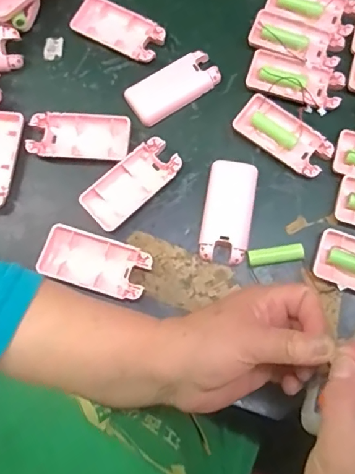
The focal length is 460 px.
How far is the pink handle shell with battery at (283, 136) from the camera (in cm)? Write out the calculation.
Edges: (238, 113), (321, 170)
Real size ~ 9.8 cm
Size in pixels = sqrt((321 - 238)**2 + (170 - 113)**2) = 101 px
Depth = focal length * real size / size in pixels = 460 * 9.8 / 101 = 44.6 cm
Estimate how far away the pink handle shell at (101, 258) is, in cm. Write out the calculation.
Edges: (39, 256), (144, 289)
Real size ~ 9.8 cm
Size in pixels = sqrt((144 - 39)**2 + (289 - 256)**2) = 110 px
Depth = focal length * real size / size in pixels = 460 * 9.8 / 110 = 41.0 cm
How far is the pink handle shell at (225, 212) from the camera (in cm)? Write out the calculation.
Edges: (234, 161), (219, 262)
Real size ~ 9.4 cm
Size in pixels = sqrt((234 - 219)**2 + (262 - 161)**2) = 102 px
Depth = focal length * real size / size in pixels = 460 * 9.4 / 102 = 42.4 cm
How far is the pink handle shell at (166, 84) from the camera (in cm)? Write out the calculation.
Edges: (134, 114), (216, 66)
Real size ~ 9.5 cm
Size in pixels = sqrt((216 - 134)**2 + (114 - 66)**2) = 95 px
Depth = focal length * real size / size in pixels = 460 * 9.5 / 95 = 46.0 cm
